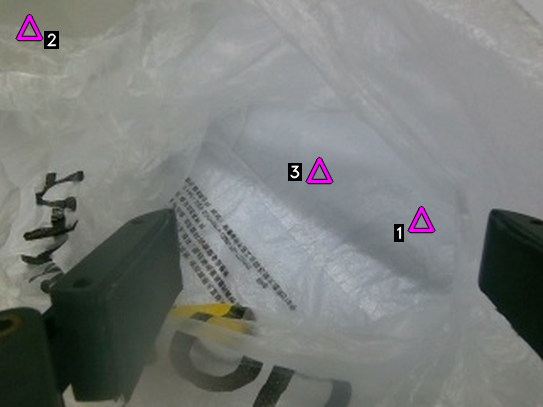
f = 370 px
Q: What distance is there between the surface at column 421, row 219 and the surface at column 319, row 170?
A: 61 mm
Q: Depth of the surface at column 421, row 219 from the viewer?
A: 184 mm
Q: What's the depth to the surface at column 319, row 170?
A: 208 mm
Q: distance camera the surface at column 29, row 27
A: 226 mm
